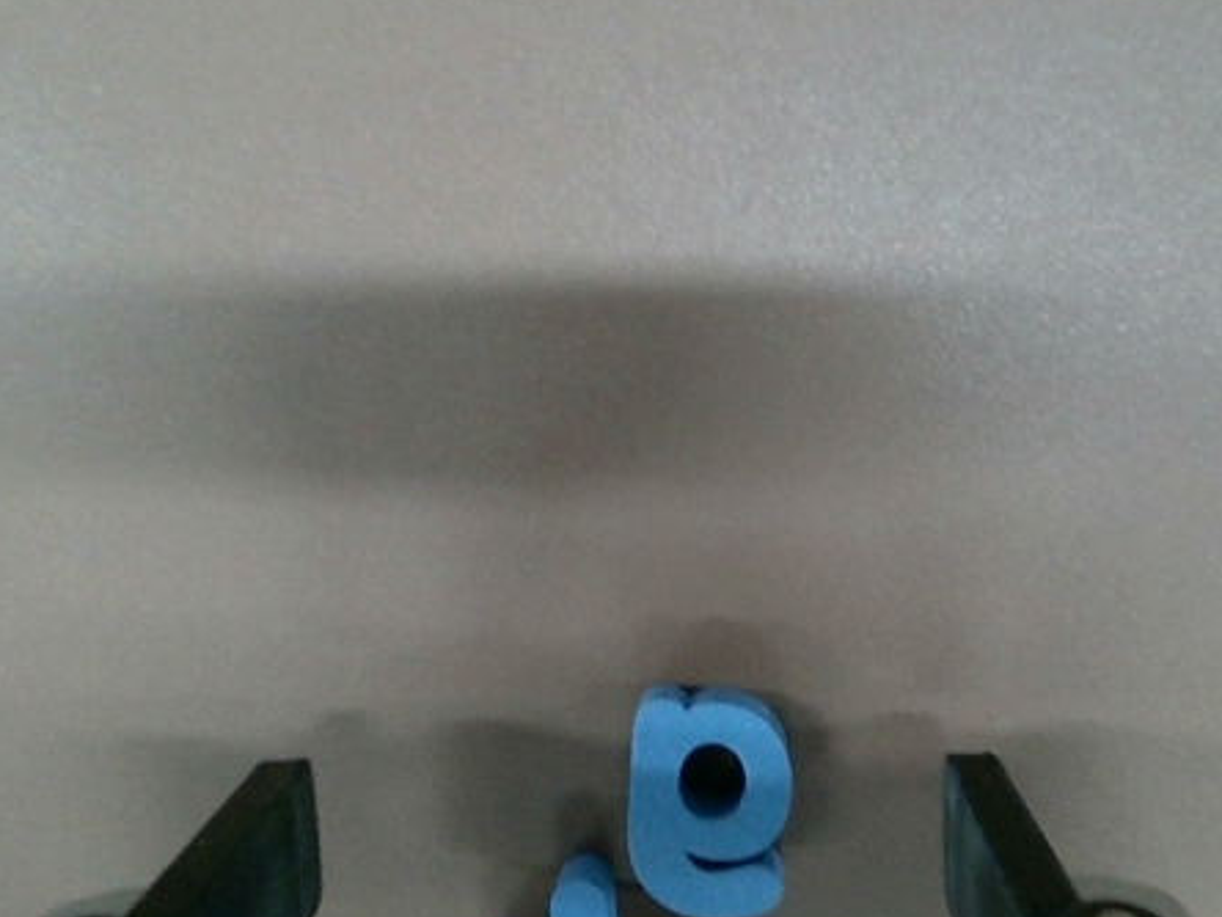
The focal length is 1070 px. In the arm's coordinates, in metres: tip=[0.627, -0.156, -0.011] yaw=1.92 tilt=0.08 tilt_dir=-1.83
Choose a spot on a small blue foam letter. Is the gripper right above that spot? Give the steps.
Small blue foam letter: at (711, 772)
Spot straight below the gripper: (632, 772)
Offset right in the image ~ 0.012 m
Offset up in the image ~ 0.002 m
Image right, in the arm's axes = (cos(yaw), sin(yaw)) = (cos(1.92), sin(1.92)) = (-0.342, 0.940)
Image up, in the arm's axes = (-sin(yaw), cos(yaw)) = (-0.940, -0.342)
Move = offset right * image right + offset up * image up = 0.012 * (-0.342, 0.940) + 0.002 * (-0.940, -0.342) = (-0.006, 0.011) m
Goal = tip + move = (0.627, -0.156) + (-0.006, 0.011) = (0.621, -0.145) m
Distance to move = sqrt((-0.006)**2 + 0.011**2) = 0.013 m
Lined up (within 0.02 m)? 0.013 < 0.02, so yes
